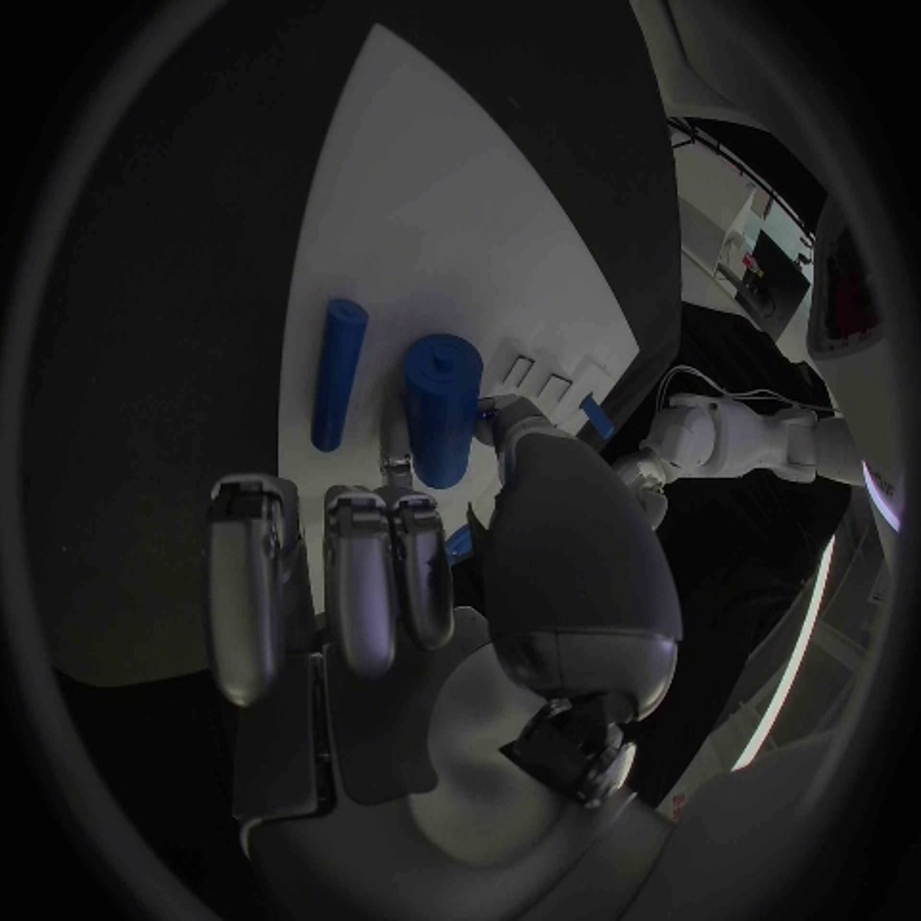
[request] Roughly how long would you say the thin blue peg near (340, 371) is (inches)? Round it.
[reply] 2 in
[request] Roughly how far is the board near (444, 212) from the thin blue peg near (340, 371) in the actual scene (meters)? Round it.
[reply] 0.06 m
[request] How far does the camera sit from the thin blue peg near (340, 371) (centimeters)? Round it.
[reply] 8 cm
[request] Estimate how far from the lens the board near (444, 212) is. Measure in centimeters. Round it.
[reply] 8 cm
